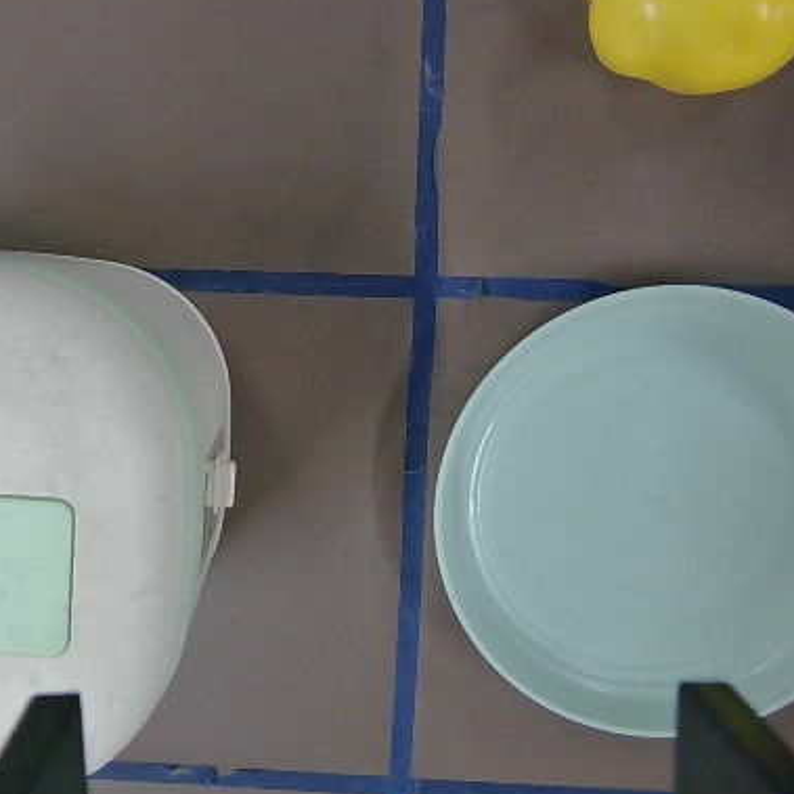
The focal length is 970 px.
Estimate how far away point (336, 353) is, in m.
0.44
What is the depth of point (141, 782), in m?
0.47
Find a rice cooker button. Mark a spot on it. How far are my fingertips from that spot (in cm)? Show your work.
Where the fingertips would meet: pixel (375, 713), depth ≈ 16.0 cm
Rice cooker button: pixel (26, 577), depth ≈ 26.7 cm
Ahead = object depth - fingertip depth = 26.7 - 16.0 = 10.7 cm
Right of the fingertips ≈ -8.9 cm
Down from the fingertips ≈ 0.3 cm
Straight-line distance = sqrt(ahead^2 + right^2 + down^2) = sqrt(10.7^2 + (-8.9)^2 + 0.3^2) = 13.9 cm
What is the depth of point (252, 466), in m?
0.45
